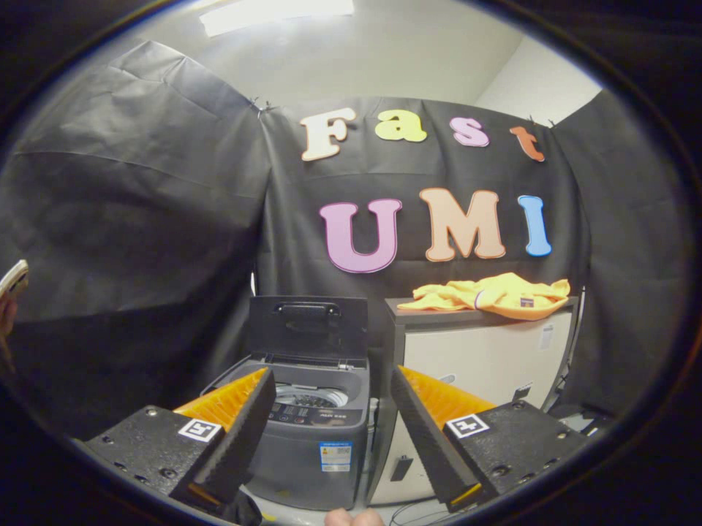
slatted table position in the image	no slatted table in view
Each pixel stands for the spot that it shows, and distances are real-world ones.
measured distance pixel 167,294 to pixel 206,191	0.354 meters
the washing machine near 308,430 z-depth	0.352 meters
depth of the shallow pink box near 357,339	not in this picture
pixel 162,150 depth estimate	0.396 meters
